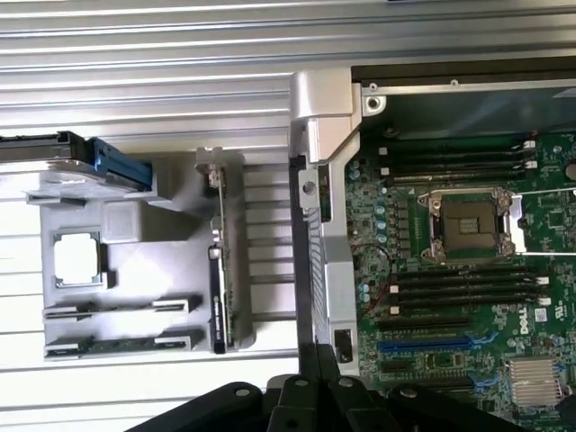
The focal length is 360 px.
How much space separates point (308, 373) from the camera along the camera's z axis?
4.84 inches

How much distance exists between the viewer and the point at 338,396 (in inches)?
3.94

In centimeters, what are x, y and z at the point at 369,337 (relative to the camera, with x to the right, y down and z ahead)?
(8.3, 11.8, 35.7)

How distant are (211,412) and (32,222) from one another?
390mm

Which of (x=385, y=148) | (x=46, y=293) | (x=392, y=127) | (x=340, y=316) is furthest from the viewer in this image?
(x=46, y=293)

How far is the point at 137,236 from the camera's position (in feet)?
0.771

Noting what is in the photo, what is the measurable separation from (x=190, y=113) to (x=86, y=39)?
14.6cm

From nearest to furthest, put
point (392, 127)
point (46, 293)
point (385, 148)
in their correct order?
point (392, 127) < point (385, 148) < point (46, 293)

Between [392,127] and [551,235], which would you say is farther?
[551,235]

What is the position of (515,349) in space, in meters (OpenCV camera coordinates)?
(0.232, 0.132, 0.357)

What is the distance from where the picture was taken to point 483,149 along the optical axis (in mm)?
364

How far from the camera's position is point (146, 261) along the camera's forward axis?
0.372 metres

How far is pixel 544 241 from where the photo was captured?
0.361m

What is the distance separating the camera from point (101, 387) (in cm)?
37.2

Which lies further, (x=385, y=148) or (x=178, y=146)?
(x=178, y=146)

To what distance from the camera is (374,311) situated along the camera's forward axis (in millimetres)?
359

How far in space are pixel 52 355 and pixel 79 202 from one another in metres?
0.154

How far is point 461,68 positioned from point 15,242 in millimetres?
450

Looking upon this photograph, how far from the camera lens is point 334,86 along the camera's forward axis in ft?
0.703

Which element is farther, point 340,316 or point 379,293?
point 379,293

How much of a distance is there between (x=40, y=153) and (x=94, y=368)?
25.3cm

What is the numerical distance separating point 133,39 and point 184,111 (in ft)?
0.334

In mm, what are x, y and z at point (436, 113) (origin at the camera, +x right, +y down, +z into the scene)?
(117, -84, 278)
